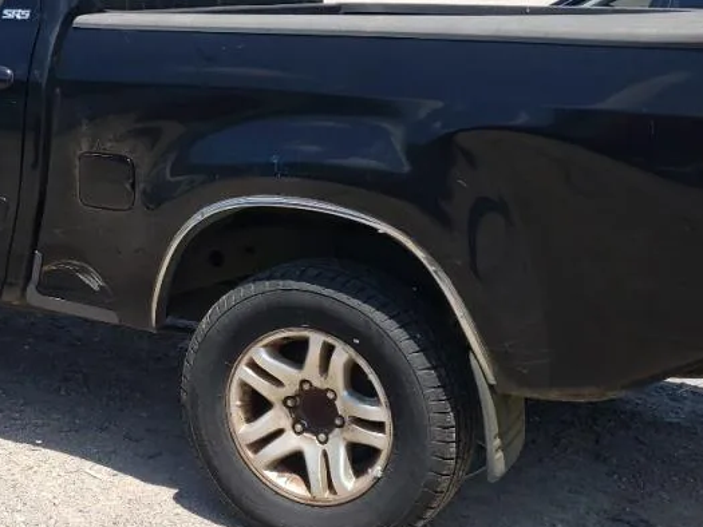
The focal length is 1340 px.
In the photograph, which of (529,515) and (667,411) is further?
(667,411)

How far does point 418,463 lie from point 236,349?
2.01 feet

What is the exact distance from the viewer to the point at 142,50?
384 centimetres

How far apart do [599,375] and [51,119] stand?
1.75 m

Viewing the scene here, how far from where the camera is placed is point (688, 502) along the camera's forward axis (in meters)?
4.42

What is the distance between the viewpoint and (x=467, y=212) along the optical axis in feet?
11.3

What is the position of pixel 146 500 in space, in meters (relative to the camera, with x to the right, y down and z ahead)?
(-0.64, 0.75, 4.16)

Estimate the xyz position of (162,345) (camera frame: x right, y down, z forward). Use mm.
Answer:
(-808, 354, 5699)

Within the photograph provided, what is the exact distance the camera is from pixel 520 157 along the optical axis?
3.37 meters

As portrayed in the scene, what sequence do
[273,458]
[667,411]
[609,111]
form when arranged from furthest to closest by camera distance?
[667,411], [273,458], [609,111]

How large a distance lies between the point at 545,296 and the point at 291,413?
0.83 m

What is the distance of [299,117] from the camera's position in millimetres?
3632

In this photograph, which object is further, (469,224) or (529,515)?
(529,515)

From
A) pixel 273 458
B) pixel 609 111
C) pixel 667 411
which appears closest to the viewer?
pixel 609 111

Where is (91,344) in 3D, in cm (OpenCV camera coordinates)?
(-110, 35, 561)

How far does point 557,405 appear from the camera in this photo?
518 cm

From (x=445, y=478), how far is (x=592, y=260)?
0.72 metres

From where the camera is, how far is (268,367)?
3.80 meters

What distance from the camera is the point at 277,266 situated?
3.87m

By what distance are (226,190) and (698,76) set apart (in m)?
1.29

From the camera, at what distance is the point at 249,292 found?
3807 millimetres

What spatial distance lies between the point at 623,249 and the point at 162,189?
4.30ft

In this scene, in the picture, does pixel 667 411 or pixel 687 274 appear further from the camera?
pixel 667 411
